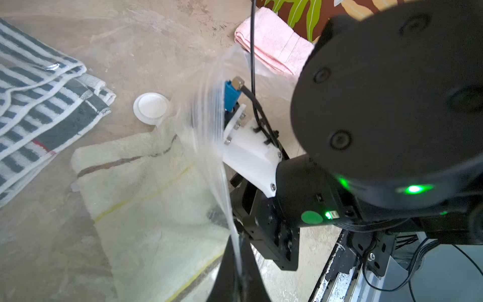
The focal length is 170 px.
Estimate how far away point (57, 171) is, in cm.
21.2
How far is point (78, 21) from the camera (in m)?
0.311
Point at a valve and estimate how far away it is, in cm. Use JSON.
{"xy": [151, 106], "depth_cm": 28.5}
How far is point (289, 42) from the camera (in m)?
0.437
